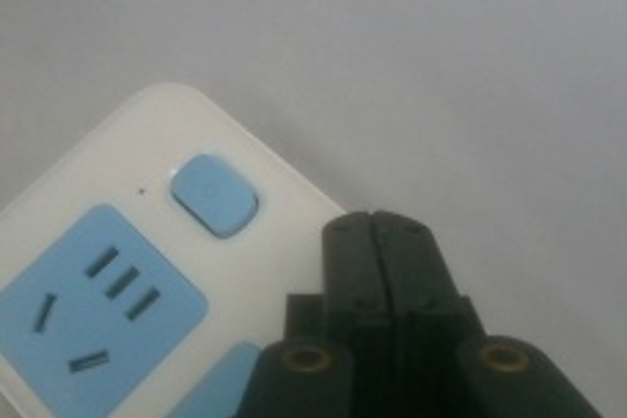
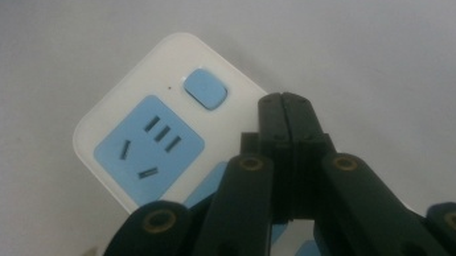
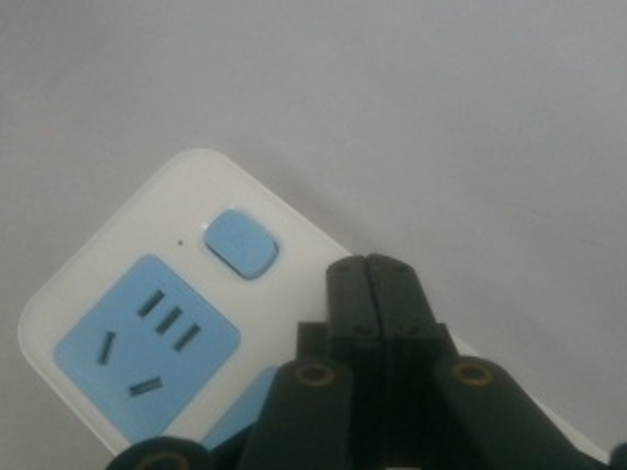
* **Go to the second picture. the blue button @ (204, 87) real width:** 1.3 cm.
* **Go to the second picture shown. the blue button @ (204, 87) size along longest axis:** 1.9 cm.
